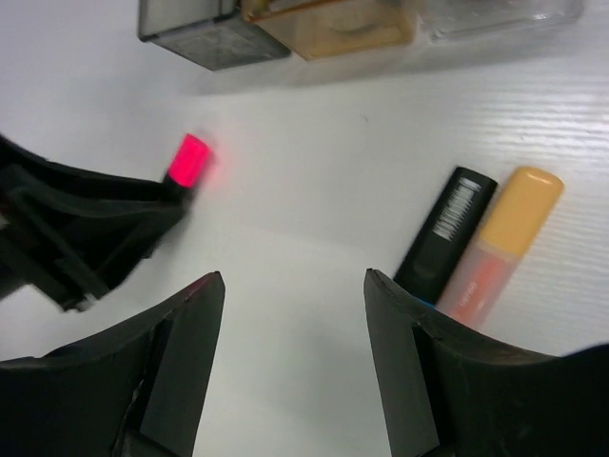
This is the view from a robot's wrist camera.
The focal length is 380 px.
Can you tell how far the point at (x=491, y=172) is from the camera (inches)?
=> The point at (x=491, y=172) sits about 7.8 inches away.
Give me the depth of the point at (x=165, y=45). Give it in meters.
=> Around 0.240 meters.
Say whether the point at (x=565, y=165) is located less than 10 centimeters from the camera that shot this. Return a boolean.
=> False
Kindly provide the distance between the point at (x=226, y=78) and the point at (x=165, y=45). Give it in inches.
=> Just about 2.1 inches.
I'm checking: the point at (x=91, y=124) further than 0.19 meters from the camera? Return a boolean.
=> True
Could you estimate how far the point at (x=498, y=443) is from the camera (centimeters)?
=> It's about 5.3 centimeters away.
